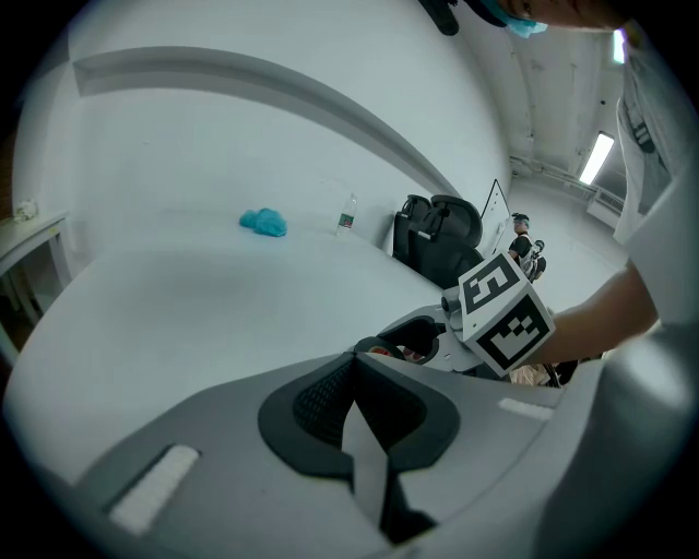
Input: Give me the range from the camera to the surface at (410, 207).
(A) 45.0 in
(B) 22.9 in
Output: (A) 45.0 in
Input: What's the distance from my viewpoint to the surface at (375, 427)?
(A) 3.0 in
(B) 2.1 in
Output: (A) 3.0 in
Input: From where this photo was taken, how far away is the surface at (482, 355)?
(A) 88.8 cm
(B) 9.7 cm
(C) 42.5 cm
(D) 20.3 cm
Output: (B) 9.7 cm
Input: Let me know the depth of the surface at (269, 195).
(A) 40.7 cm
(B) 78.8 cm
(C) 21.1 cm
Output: (B) 78.8 cm
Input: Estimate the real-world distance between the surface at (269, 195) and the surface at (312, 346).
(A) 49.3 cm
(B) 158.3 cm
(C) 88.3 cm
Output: (C) 88.3 cm
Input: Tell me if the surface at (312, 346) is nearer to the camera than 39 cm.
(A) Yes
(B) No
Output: (A) Yes
